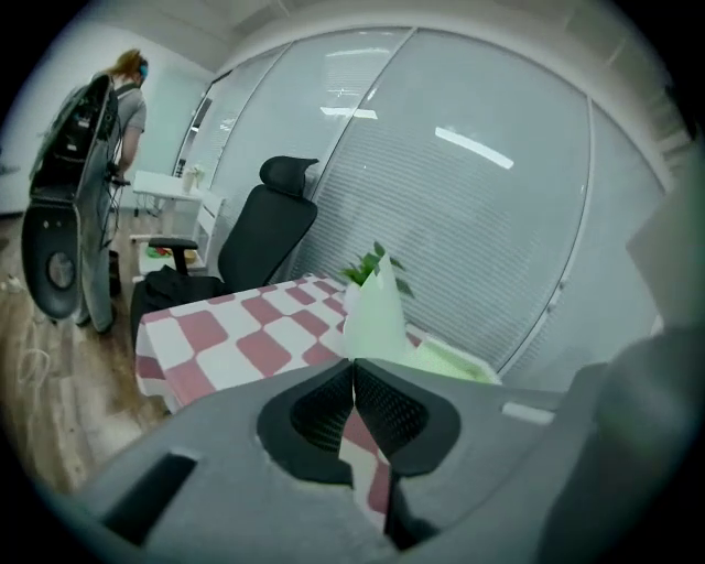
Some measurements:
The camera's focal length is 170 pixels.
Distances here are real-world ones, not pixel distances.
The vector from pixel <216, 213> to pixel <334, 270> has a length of 75.6 cm.
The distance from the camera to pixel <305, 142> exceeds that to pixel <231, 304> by 36.2 cm.
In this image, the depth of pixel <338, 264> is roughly 71.5 cm.
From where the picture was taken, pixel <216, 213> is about 73.6 cm away.
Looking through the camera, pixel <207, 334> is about 20.8 cm away.
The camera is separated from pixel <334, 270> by 72.6 cm.
